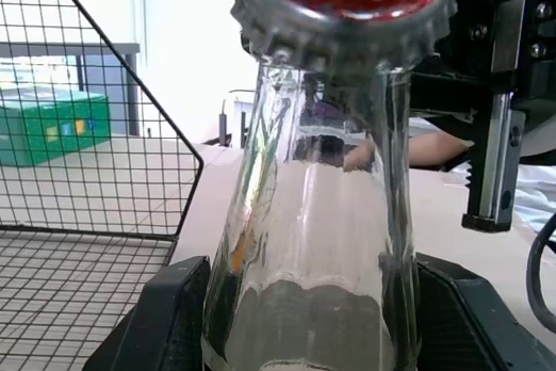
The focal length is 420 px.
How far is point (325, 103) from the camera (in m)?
0.070
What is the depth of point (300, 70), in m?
0.069
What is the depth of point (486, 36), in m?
0.125
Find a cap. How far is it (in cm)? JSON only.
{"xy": [322, 26], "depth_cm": 6.2}
